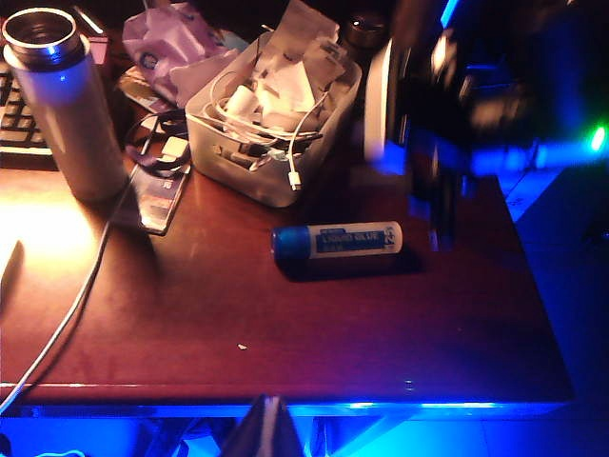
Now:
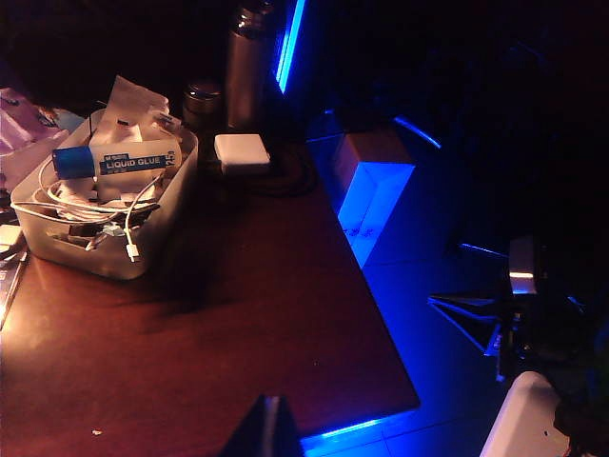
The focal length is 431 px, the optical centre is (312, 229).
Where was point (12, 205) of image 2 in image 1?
[188, 115]
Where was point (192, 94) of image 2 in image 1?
[355, 24]
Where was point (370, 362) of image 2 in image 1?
[521, 340]
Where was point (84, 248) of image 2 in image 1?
[245, 168]
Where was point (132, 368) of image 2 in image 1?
[277, 294]
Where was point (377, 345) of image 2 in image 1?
[530, 324]
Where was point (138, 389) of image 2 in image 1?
[281, 315]
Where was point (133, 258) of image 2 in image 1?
[295, 186]
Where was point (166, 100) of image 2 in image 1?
[336, 26]
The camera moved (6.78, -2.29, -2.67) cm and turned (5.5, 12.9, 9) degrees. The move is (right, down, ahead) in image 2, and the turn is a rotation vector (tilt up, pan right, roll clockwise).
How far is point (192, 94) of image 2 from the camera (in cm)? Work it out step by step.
Match in image 1: (355, 24)
Lens distortion: small
With the camera's turn undone = (355, 24) rotated by (-5.5, -12.9, -9) degrees = (229, 74)
Parallax in x = 229 - 192 = 37 px
Pixels from centre = 229 - 312 = -83 px
Depth = (focal length · move right - pixels from centre · move ahead) / parallax = (431 · 6.78 - (-83) · (-2.67)) / 37 = (2922.18 - 221.61) / 37 = 2700.57 / 37 = 73.0 cm
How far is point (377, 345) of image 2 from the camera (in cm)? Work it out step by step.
Match in image 1: (530, 324)
Lens distortion: small
With the camera's turn undone = (530, 324) rotated by (-5.5, -12.9, -9) degrees = (436, 332)
Parallax in x = 436 - 377 = 59 px
Pixels from centre = 436 - 312 = 124 px
Depth = (focal length · move right - pixels from centre · move ahead) / parallax = (431 · 6.78 - 124 · (-2.67)) / 59 = (2922.18 - (-331.08)) / 59 = 3253.26 / 59 = 55.1 cm
